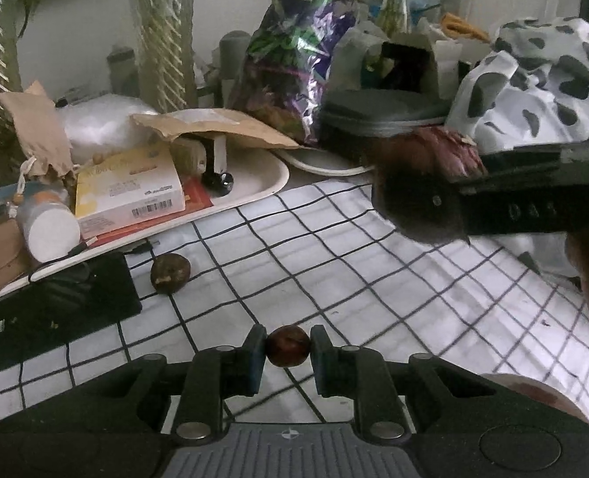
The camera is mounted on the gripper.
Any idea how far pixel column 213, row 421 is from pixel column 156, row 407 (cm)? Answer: 2.4 cm
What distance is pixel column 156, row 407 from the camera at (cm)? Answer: 7.4 cm
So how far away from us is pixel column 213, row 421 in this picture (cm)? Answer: 6.1 cm
